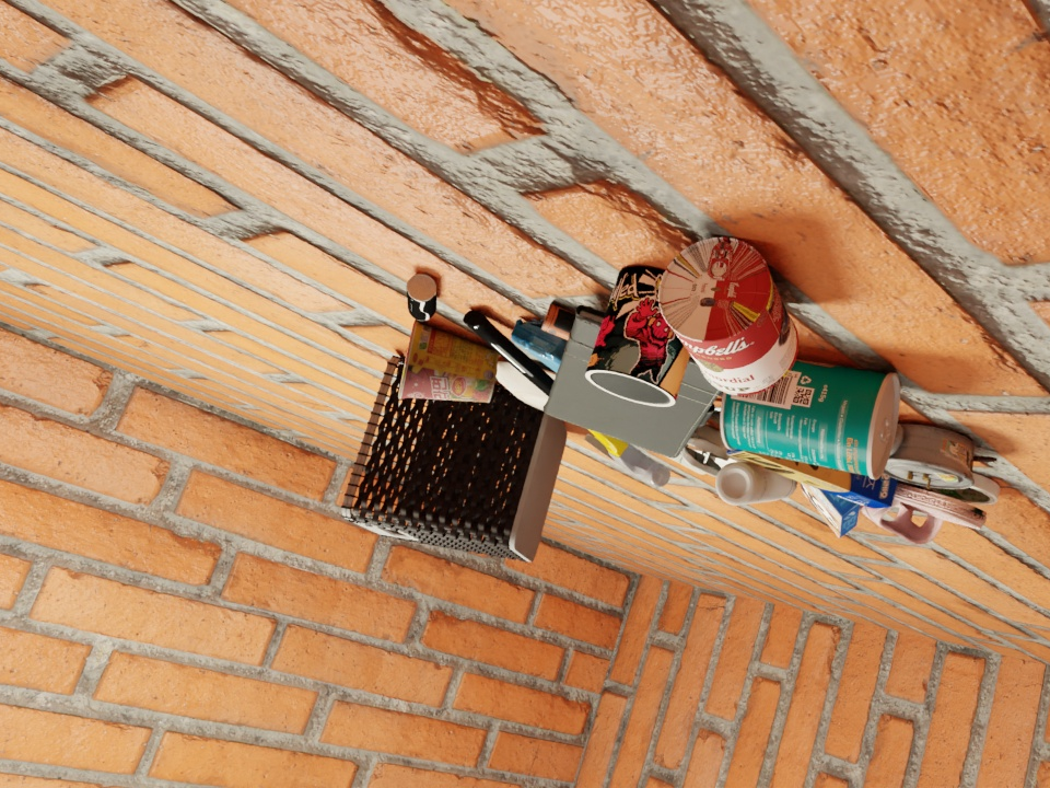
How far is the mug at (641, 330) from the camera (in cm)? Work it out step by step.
Edge pixels: (662, 269), (621, 398)
Physical size parallel to the image plane ~ 12.1 cm
Size in the image = sqrt((662 - 621)**2 + (398 - 269)**2) = 135 px
Focal length ~ 1000 px
Depth = focal length * physical size / size in the image = 1000 * 12.1 / 135 = 89.6 cm
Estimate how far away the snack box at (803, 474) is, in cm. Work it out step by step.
Edge pixels: (730, 456), (895, 488)
Physical size parallel to the image plane ~ 20.4 cm
Size in the image = sqrt((895 - 730)**2 + (488 - 456)**2) = 168 px
Depth = focal length * physical size / size in the image = 1000 * 20.4 / 168 = 121.4 cm
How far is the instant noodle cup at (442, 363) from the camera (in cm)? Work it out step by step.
Edge pixels: (404, 361), (497, 361)
Physical size parallel to the image plane ~ 11.6 cm
Size in the image = 497 - 404 = 93 px
Depth = focal length * physical size / size in the image = 1000 * 11.6 / 93 = 124.7 cm
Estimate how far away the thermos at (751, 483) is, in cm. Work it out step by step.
Edge pixels: (715, 484), (797, 484)
Physical size parallel to the image plane ~ 10.7 cm
Size in the image = 797 - 715 = 82 px
Depth = focal length * physical size / size in the image = 1000 * 10.7 / 82 = 130.5 cm
